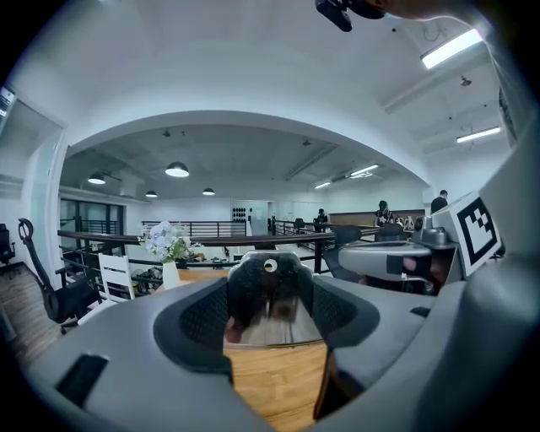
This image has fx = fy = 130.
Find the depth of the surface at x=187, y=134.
approx. 2783 millimeters

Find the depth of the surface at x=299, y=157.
approx. 4655 millimeters

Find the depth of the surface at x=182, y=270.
approx. 811 millimeters

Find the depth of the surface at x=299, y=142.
approx. 3669 millimeters

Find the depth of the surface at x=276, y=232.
approx. 6982 millimeters

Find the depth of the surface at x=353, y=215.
approx. 5382 millimeters

